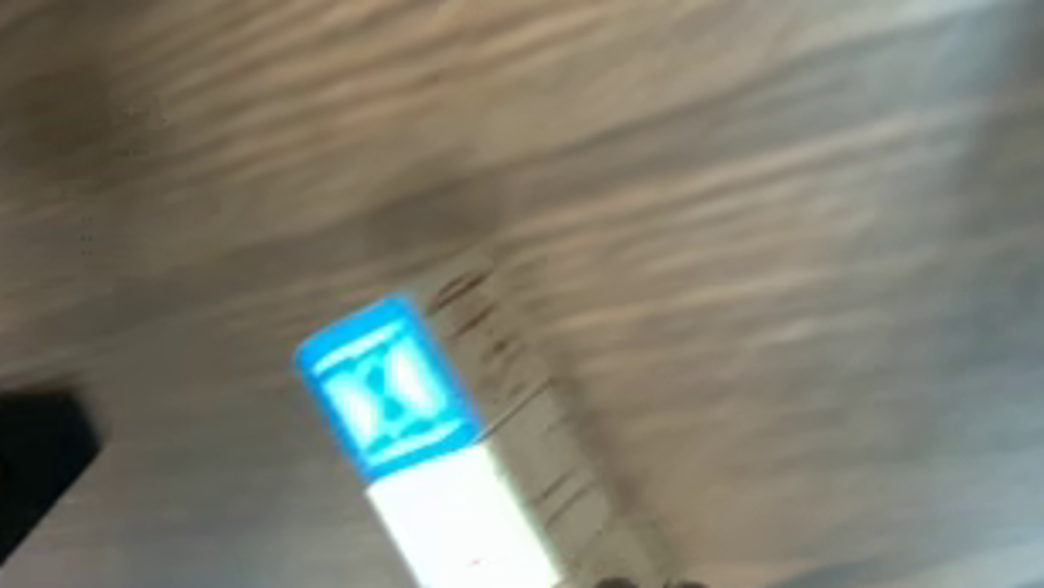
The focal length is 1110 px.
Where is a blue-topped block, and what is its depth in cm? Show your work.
Position in the image: (372, 365)
Edges: (346, 320), (426, 458)
Span in pixels = sqrt((426 - 346)^2 + (458 - 320)^2) = 160 px
Actual span ≈ 2.9 cm
Distance from the camera = focal length * actual span / span in pixels = 1110 * 2.9 / 160 = 20.1 cm
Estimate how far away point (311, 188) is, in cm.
23.4
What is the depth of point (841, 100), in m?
0.179
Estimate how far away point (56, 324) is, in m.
0.288
